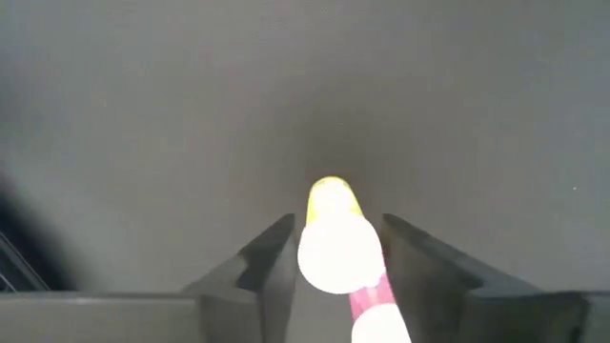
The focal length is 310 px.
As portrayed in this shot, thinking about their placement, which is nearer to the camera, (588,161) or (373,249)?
(373,249)

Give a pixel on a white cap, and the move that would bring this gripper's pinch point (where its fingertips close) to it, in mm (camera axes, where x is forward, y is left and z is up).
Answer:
(337, 243), offset (-14, 1, -2)

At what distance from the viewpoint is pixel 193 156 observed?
0.517 feet

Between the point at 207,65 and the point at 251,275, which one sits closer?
the point at 251,275

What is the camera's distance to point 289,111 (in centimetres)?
15.1

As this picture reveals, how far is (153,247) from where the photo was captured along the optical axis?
17.0 cm

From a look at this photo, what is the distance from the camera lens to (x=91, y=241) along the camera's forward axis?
0.170m

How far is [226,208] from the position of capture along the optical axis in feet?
0.538

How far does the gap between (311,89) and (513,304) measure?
123 mm

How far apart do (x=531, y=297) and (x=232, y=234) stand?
5.75 inches

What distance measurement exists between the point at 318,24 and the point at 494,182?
11.8 centimetres

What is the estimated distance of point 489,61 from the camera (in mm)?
143

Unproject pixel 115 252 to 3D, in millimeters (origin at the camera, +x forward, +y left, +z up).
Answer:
(171, 107, -44)

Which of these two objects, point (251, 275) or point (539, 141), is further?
point (539, 141)

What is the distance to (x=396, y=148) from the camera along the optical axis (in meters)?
0.154

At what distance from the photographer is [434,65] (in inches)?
5.68

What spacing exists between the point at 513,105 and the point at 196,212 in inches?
6.63

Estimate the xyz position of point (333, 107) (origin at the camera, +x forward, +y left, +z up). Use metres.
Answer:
(0.150, -0.012, 0.033)
